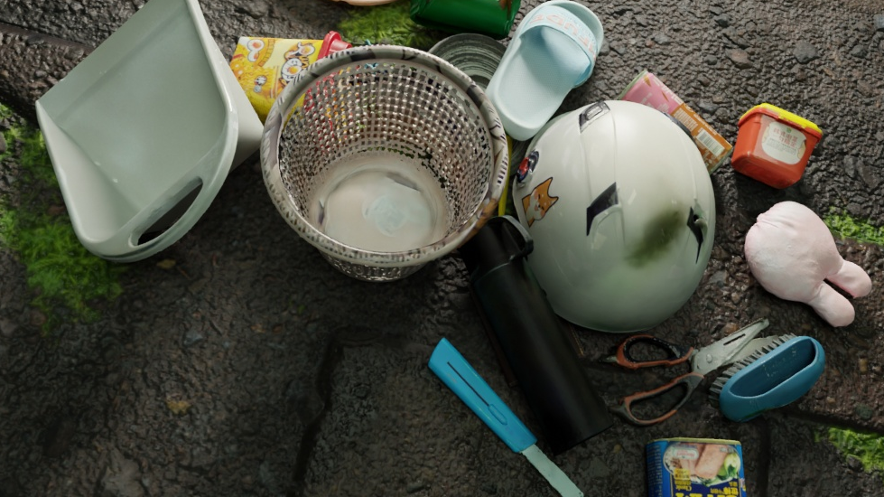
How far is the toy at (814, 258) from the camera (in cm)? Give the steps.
Edge pixels: (759, 214), (851, 323)
Real size across the view: about 16.9 cm
Apparent size = sqrt((851 - 759)^2 + (323 - 214)^2) = 143 px
Focal length: about 830 px
Distance = focal length * real size / apparent size = 830 * 16.9 / 143 = 98.1 cm
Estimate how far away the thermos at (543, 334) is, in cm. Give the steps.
Edge pixels: (483, 226), (581, 443)
Real size across the view: about 24.4 cm
Apparent size = sqrt((581 - 483)^2 + (443 - 226)^2) = 238 px
Distance = focal length * real size / apparent size = 830 * 24.4 / 238 = 85.1 cm
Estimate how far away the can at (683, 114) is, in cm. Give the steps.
Edge pixels: (631, 81), (726, 158)
Real size across the view: about 15.1 cm
Apparent size = sqrt((726 - 631)^2 + (158 - 81)^2) = 122 px
Distance = focal length * real size / apparent size = 830 * 15.1 / 122 = 102.7 cm
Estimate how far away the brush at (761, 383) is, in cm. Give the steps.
Edge pixels: (722, 414), (818, 342)
Real size across the view: about 13.1 cm
Apparent size = sqrt((818 - 722)^2 + (414 - 342)^2) = 120 px
Distance = focal length * real size / apparent size = 830 * 13.1 / 120 = 90.6 cm
